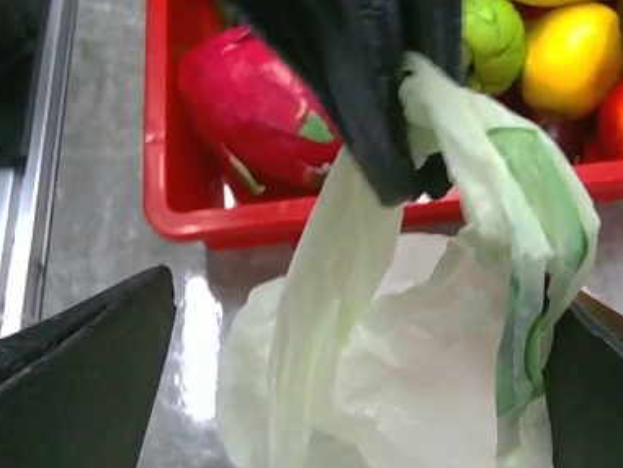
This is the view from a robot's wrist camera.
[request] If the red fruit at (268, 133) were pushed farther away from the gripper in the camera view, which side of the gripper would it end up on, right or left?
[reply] Left
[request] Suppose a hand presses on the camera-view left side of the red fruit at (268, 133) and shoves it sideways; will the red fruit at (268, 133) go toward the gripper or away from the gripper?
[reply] Toward the gripper
